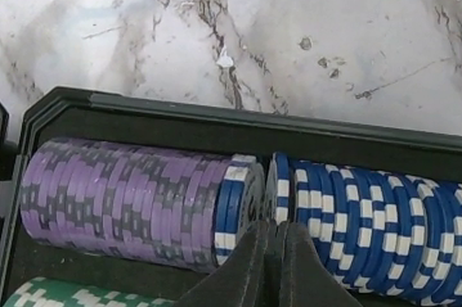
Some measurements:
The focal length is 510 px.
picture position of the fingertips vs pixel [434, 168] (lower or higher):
lower
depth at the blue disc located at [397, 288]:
15.3cm
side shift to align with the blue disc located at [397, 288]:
right: 3.5cm
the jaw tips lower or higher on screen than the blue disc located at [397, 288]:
higher
